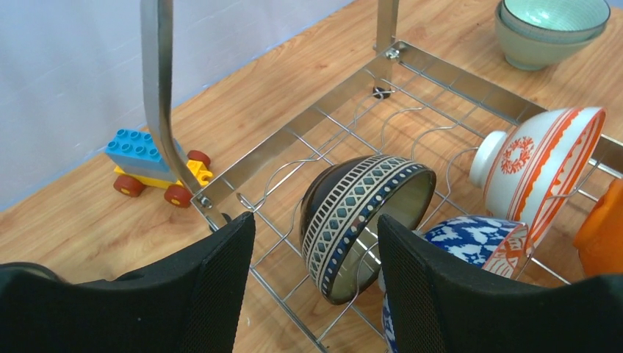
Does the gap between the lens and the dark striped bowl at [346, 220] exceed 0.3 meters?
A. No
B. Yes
A
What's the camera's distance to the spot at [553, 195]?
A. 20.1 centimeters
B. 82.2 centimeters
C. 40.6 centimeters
A
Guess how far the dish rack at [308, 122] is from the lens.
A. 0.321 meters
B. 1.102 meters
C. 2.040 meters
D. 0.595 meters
A
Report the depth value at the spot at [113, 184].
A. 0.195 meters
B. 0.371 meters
B
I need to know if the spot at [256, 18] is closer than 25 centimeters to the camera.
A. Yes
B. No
B
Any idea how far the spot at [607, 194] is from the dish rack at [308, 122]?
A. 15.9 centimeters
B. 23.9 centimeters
B
